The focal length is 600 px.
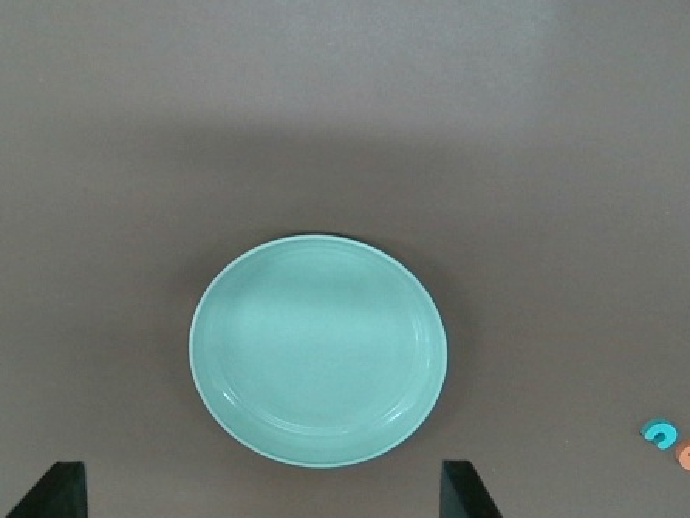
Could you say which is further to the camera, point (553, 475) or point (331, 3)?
point (553, 475)

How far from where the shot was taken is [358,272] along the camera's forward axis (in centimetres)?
45.6

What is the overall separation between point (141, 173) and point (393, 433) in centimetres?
28.4

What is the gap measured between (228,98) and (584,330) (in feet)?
1.062

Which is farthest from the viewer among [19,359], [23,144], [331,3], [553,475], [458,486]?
[553,475]

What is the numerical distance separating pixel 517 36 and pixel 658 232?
17.9cm

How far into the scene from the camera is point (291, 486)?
1.724ft

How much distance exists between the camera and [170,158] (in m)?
0.436

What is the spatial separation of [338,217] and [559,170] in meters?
0.163

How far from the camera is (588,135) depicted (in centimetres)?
43.3

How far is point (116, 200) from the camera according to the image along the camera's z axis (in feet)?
1.461

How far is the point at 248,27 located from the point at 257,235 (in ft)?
0.494

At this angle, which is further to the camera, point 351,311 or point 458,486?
point 351,311

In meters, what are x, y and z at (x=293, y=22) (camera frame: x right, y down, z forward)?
(-0.036, -0.163, 0.407)

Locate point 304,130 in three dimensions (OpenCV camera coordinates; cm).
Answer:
(-3.0, -9.3, 43.0)

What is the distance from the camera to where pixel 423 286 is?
0.439 m

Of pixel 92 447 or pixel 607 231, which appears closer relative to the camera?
pixel 607 231

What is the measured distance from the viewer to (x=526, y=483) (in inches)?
20.64

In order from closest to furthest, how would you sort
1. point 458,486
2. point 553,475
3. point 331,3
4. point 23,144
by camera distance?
point 458,486
point 331,3
point 23,144
point 553,475

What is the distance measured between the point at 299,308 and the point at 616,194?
248mm

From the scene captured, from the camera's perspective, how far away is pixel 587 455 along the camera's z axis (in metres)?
0.516

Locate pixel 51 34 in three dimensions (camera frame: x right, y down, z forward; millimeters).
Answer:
(-208, -159, 407)

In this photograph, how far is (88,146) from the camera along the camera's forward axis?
0.432m
